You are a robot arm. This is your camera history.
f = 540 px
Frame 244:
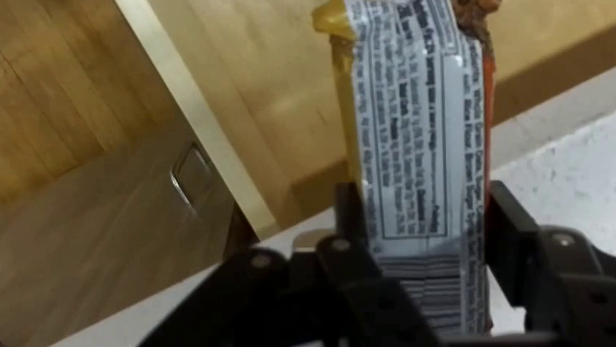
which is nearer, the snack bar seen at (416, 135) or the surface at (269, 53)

That would be the snack bar seen at (416, 135).

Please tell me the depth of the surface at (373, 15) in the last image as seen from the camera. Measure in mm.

Roughly 140 millimetres.

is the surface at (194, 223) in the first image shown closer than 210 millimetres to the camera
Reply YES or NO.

NO.

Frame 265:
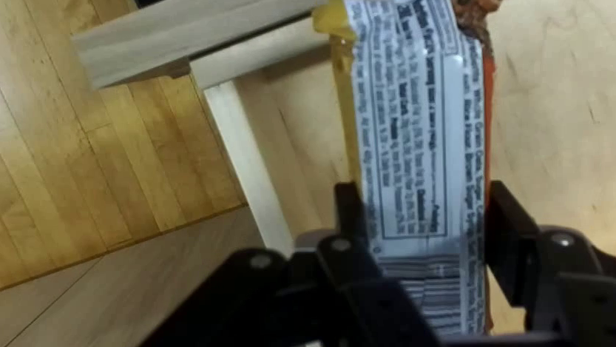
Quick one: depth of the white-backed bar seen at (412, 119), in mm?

It's about 140 millimetres away.

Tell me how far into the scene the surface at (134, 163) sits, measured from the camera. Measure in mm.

That's 1045 millimetres.

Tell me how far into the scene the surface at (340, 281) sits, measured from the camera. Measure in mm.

It's roughly 108 millimetres from the lens.

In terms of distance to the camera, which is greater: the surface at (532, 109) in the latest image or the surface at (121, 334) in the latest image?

Farther: the surface at (121, 334) in the latest image

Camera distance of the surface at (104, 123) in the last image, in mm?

It's about 1030 millimetres away.

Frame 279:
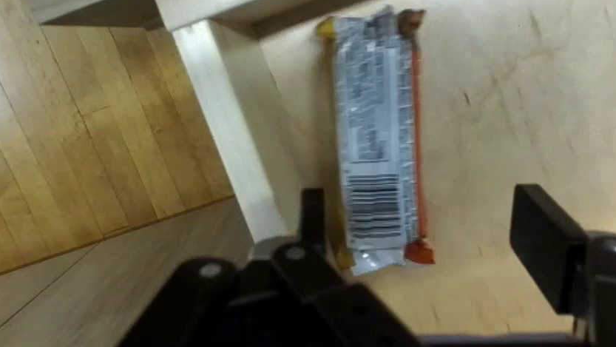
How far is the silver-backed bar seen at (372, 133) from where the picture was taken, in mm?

About 240 millimetres.

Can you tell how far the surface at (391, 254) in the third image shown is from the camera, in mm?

About 262 millimetres from the camera.

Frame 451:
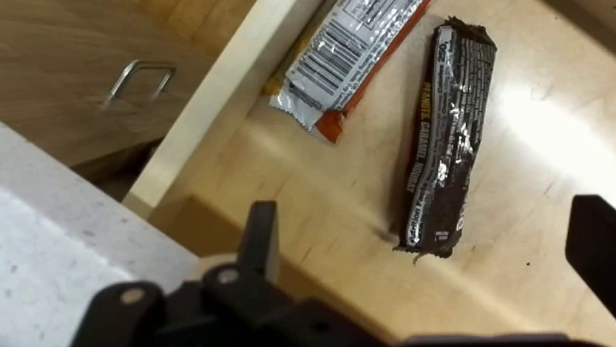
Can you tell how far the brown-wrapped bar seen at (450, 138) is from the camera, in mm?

269 millimetres from the camera.

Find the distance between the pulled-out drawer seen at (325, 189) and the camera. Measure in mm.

308 millimetres.

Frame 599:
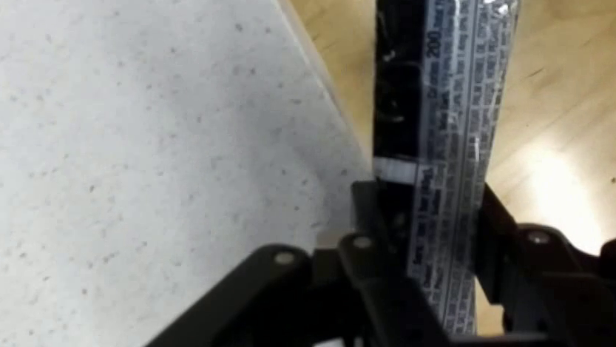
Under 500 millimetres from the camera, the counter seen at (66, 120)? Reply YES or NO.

YES.

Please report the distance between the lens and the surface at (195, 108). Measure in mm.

The camera is 206 millimetres from the surface at (195, 108).

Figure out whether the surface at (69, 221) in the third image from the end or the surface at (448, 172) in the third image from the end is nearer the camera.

The surface at (448, 172) in the third image from the end is the nearer one.

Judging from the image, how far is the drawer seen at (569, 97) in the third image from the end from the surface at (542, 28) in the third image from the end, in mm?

Approximately 36 millimetres.

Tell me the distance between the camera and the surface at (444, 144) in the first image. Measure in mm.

Roughly 141 millimetres.

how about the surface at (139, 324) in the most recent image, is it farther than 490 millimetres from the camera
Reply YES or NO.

NO.

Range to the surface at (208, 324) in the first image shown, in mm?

Looks like 101 millimetres.

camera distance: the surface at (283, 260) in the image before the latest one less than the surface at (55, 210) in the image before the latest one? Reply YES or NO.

NO.

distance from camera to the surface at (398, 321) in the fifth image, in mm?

Estimated at 93 millimetres.

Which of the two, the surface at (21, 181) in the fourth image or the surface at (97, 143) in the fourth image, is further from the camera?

Probably the surface at (97, 143) in the fourth image.

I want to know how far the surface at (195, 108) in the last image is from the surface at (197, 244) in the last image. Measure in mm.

That's roughly 54 millimetres.

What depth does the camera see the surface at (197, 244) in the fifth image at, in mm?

I'd say 214 millimetres.

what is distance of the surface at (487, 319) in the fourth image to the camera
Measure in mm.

Somewhere near 315 millimetres.

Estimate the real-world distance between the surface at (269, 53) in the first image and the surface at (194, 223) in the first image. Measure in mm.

approx 148 millimetres

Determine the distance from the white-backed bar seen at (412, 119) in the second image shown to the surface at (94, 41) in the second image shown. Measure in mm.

They're about 117 millimetres apart.

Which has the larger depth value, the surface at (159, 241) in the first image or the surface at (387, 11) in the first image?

The surface at (159, 241) in the first image is the farther one.

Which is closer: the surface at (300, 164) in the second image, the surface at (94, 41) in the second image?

I'd say the surface at (94, 41) in the second image.

